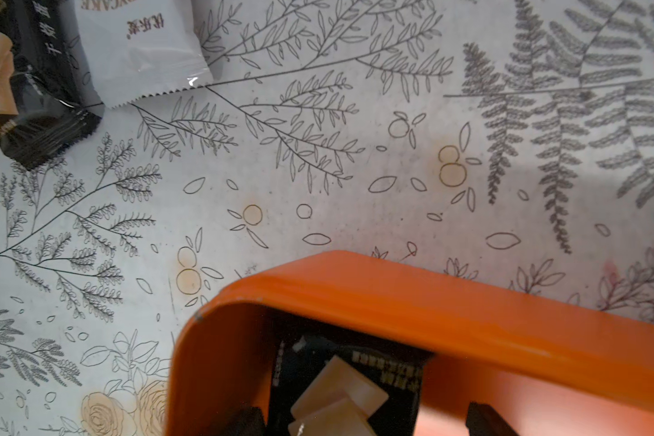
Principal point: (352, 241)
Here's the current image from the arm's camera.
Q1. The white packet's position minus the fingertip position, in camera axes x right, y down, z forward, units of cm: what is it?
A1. [-8.3, -13.1, 1.6]

